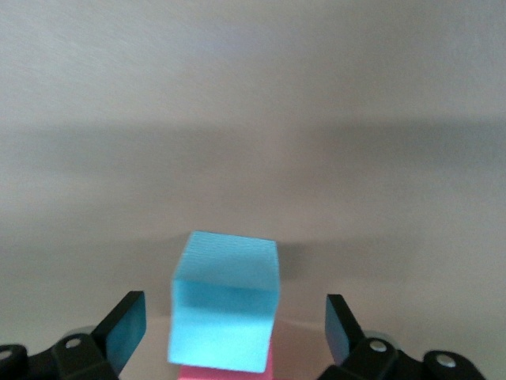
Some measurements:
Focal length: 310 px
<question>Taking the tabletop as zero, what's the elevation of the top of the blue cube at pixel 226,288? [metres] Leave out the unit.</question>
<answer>0.062</answer>
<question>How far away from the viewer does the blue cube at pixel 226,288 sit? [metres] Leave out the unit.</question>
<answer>0.162</answer>
